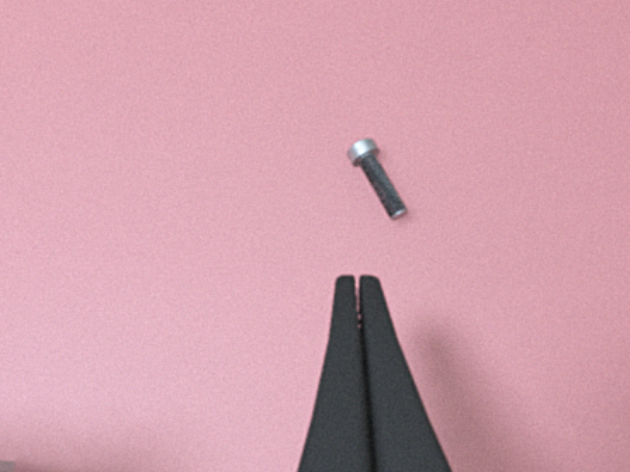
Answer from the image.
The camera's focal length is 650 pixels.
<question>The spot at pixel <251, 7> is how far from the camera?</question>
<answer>0.21 m.</answer>
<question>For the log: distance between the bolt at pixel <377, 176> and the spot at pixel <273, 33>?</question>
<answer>0.06 m.</answer>
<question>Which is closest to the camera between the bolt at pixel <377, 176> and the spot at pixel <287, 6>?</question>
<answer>The bolt at pixel <377, 176>.</answer>
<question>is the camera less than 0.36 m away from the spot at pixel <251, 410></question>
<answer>Yes.</answer>
